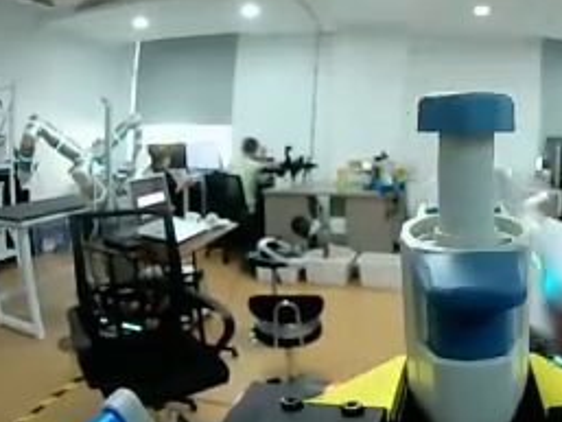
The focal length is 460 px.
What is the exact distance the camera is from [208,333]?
294.5 centimetres

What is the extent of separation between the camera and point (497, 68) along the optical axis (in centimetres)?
465.9

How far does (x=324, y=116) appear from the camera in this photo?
537.9 centimetres

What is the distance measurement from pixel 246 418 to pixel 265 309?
120.5cm

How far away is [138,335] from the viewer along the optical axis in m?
1.72

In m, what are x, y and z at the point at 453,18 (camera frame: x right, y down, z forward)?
(1.680, -2.011, 4.265)

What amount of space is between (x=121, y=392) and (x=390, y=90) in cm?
514.2

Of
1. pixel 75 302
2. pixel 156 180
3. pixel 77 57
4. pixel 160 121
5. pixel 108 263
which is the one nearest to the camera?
pixel 108 263

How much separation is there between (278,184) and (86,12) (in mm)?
2730

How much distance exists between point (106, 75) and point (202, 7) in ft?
7.13

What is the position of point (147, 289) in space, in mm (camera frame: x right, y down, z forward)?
(-534, 295, 1738)

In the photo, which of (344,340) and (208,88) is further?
(208,88)

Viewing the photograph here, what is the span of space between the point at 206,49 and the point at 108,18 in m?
1.50

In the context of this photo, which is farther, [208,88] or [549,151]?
[208,88]

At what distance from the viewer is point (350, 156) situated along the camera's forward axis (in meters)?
5.25

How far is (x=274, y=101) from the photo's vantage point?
5.55 meters

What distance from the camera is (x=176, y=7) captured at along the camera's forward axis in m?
4.39

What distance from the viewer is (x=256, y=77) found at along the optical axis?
18.383 ft

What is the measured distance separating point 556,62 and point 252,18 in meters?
3.56

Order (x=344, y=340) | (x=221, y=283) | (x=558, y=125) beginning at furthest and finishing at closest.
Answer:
(x=558, y=125)
(x=221, y=283)
(x=344, y=340)

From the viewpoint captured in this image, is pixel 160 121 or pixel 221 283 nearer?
pixel 221 283

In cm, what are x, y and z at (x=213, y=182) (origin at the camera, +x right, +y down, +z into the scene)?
(-71.7, -27.9, 480.8)

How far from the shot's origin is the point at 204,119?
5.88m
